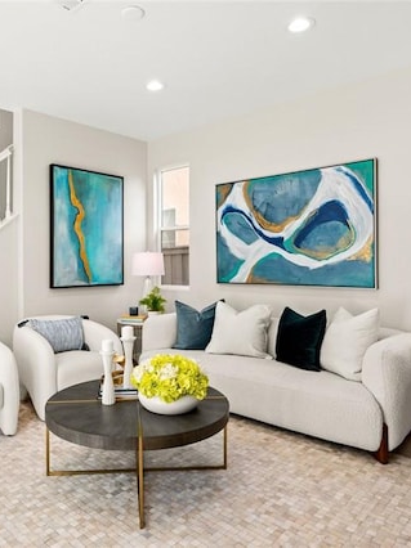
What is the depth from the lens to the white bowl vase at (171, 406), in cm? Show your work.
Opposite edges: (138, 399), (199, 403)
Actual span across the line of sight ≈ 32.8 cm
Span in pixels = √((199 − 138)² + (403 − 399)²) = 61 px
Focal length ≈ 440 px
Distance from the camera = focal length × actual span ÷ span in pixels = 440 × 32.8 ÷ 61 = 236.6 cm
